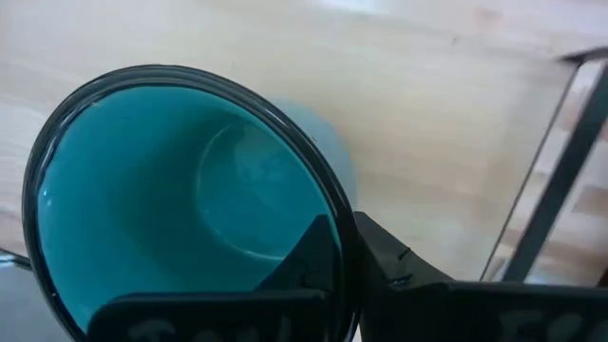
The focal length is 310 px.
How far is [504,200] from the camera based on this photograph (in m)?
0.19

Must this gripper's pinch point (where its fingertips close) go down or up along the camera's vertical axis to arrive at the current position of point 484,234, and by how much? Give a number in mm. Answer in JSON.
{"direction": "down", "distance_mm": 21}

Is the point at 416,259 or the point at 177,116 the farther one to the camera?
the point at 177,116

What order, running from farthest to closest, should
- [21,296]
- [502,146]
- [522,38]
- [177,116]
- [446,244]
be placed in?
[21,296]
[522,38]
[446,244]
[502,146]
[177,116]

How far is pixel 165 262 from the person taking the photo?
13.9 cm

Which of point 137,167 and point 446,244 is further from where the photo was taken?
point 446,244

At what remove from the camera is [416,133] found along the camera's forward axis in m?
0.18

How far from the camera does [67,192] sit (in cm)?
11.2

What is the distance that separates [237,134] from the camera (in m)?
0.15

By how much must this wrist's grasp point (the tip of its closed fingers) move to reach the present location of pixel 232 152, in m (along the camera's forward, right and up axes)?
(0.048, -0.048, 0.029)

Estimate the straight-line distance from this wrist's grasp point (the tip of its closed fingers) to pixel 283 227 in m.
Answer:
0.05

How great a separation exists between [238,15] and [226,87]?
122 millimetres

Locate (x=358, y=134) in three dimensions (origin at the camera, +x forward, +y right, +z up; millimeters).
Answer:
(188, 33, 23)

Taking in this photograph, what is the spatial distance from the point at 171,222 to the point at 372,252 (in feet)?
0.36

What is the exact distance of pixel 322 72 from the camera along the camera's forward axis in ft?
0.60

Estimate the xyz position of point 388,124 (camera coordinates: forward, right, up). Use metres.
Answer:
(0.184, 0.050, 0.028)

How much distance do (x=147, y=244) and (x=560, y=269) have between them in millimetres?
407

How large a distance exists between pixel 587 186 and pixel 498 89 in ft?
0.76

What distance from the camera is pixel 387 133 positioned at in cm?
18.5

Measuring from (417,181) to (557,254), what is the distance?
25.9 cm

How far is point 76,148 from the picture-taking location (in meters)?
0.11

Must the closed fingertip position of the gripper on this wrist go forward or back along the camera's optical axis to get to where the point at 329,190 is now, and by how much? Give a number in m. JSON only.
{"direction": "back", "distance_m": 0.027}

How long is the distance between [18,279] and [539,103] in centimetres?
68.0

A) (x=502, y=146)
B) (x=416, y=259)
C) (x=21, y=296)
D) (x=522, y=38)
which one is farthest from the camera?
(x=21, y=296)

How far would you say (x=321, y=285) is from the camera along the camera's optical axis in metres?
0.06

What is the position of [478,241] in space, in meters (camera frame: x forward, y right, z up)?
(0.196, 0.111, -0.044)

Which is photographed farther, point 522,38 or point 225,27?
point 522,38
